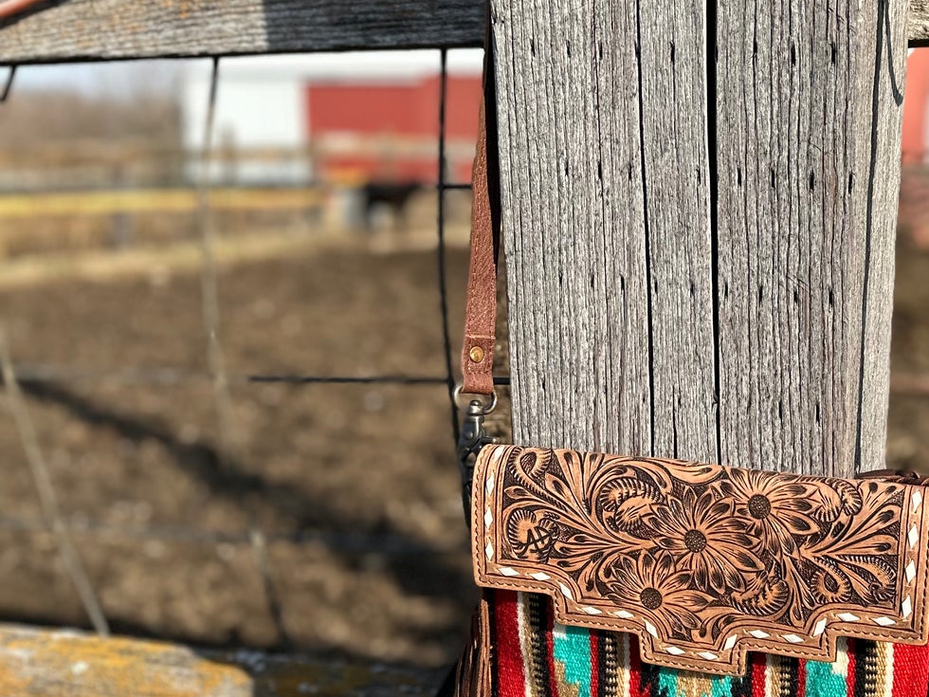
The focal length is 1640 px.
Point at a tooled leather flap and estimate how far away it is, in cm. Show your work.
Location: (705, 554)
Edge pixels: (472, 524), (928, 579)
Apparent size = sqrt((928 - 472)^2 + (579 - 524)^2) = 459 px
Physical size ≈ 22.9 cm
Distance from the camera = focal length * physical size / apparent size = 1640 * 22.9 / 459 = 81.8 cm
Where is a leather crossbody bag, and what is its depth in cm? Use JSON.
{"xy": [737, 629], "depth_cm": 81.3}
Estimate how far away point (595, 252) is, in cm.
84.8
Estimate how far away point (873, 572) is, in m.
0.791
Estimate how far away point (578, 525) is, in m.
0.834
